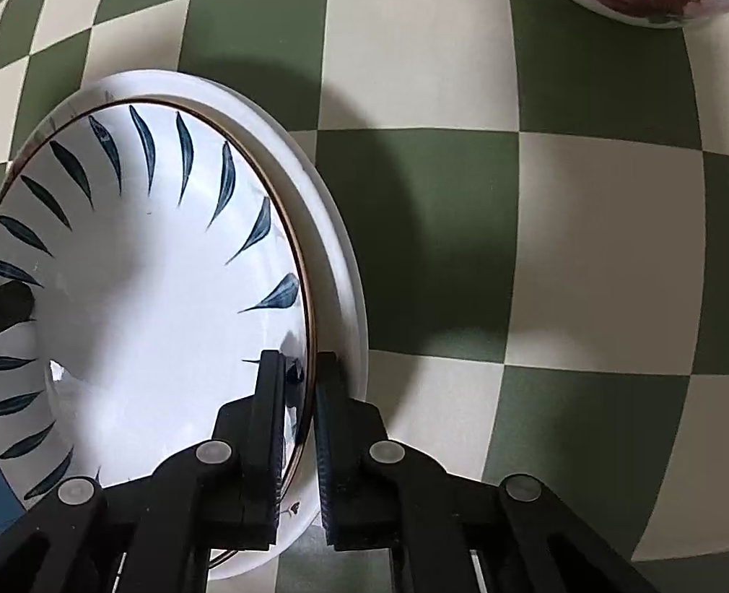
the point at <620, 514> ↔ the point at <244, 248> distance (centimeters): 18
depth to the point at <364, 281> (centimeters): 16
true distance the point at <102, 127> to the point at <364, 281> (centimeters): 11
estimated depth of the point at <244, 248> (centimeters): 14
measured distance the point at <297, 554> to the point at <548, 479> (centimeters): 11
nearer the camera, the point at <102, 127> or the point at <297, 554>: point at <102, 127>
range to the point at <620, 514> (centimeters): 14
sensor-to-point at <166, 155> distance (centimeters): 14
